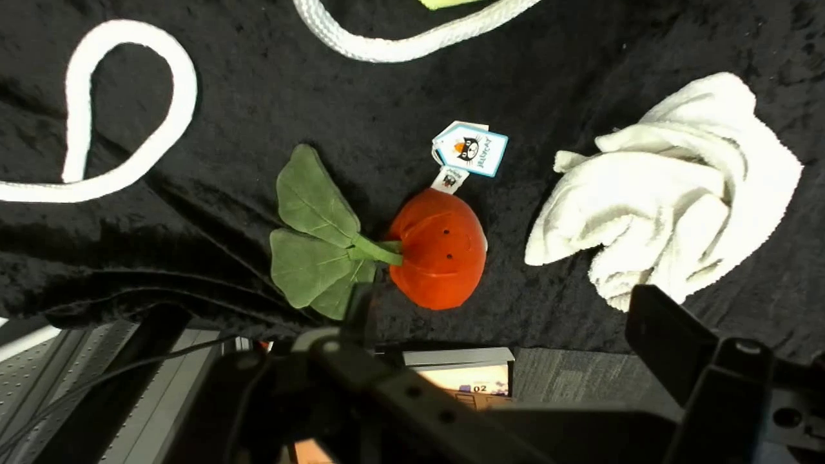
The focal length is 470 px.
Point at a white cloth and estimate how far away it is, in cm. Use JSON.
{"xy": [670, 194], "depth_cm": 31.8}
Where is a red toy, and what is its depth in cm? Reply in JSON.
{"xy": [434, 251], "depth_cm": 31.6}
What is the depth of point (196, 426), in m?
0.088
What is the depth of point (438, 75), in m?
0.328
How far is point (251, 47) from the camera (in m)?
0.319
